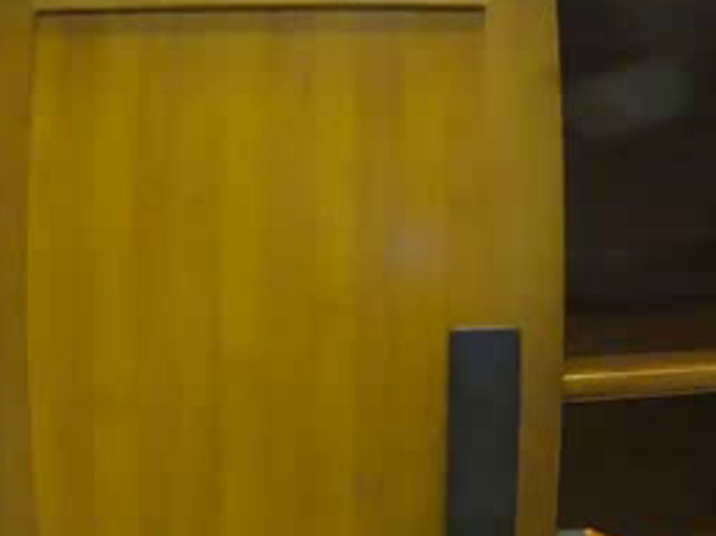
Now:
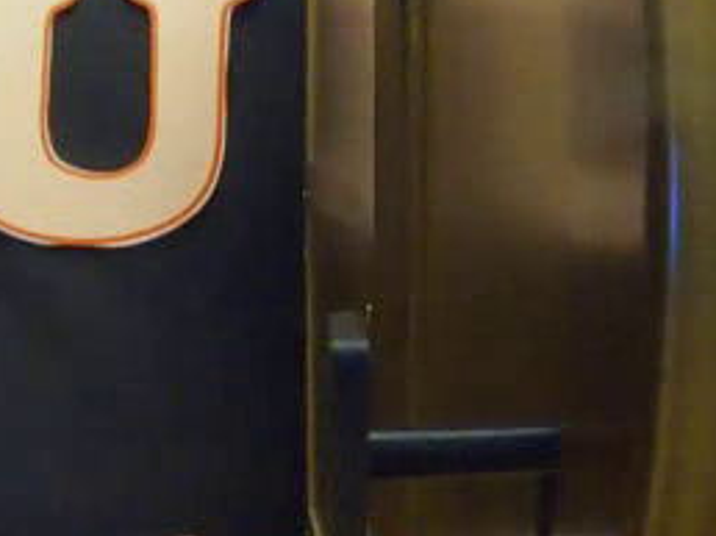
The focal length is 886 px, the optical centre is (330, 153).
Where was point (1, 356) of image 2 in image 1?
out of view
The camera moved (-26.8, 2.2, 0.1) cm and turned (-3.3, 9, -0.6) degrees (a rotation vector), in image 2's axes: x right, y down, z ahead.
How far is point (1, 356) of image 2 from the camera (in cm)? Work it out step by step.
In image 1: out of view, so can't triangulate
Estimated depth ≈ 85.2 cm
